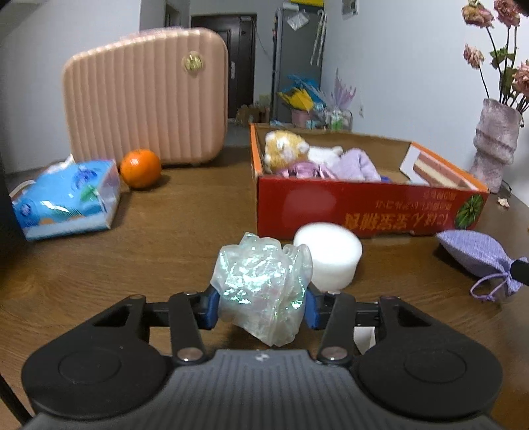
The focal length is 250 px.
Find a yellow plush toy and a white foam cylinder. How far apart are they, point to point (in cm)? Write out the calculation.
Yellow plush toy: pixel (285, 148), depth ~ 28.9 cm
White foam cylinder: pixel (335, 248), depth ~ 19.3 cm
Offset in the image plane ~ 11.4 cm
Depth offset = 28.9 - 19.3 = 9.6 cm
Straight-line distance = sqrt(offset in the image plane**2 + depth offset**2) = sqrt(11.4**2 + 9.6**2) = 14.9 cm
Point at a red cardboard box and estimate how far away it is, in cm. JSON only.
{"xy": [430, 196], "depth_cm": 22.6}
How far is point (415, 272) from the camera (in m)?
0.212
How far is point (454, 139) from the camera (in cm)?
77.1
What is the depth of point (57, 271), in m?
0.184
